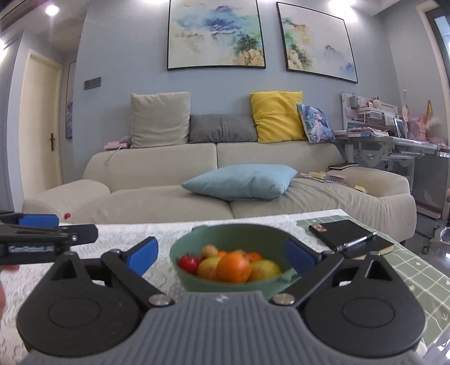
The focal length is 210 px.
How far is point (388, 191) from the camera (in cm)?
85.2
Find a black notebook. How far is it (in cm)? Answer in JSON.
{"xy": [335, 233], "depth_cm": 46.3}
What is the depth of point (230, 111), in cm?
154.5
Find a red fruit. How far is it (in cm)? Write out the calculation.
Position in the image: (188, 262)
Opposite edges: (179, 259), (197, 267)
Apparent size = √((197 − 179)² + (267 − 259)²) = 20 px
True size ≈ 3.0 cm
Depth = focal length × true size / apparent size = 210 × 3.0 / 20 = 31.5 cm
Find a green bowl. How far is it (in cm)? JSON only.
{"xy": [264, 240], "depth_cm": 37.2}
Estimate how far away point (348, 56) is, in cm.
149.0
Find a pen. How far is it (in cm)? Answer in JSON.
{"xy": [346, 246], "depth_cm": 38.0}
